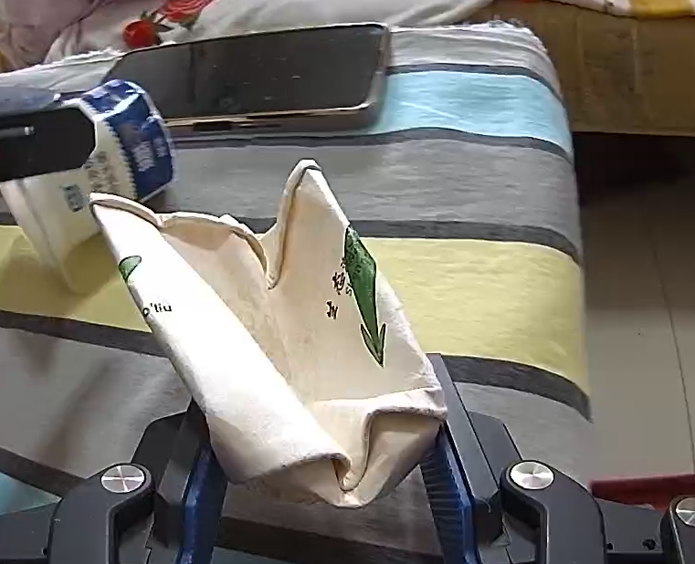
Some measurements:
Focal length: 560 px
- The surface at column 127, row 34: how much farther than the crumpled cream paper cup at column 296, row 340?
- About 20.8 inches
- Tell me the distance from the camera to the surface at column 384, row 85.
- About 9.4 inches
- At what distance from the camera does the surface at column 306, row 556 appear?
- About 4.6 inches
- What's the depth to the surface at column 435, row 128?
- About 8.4 inches
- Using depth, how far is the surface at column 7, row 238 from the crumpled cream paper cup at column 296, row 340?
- About 6.9 inches
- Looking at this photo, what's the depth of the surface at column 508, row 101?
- About 8.7 inches
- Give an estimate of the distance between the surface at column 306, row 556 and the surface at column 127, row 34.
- About 27.6 inches
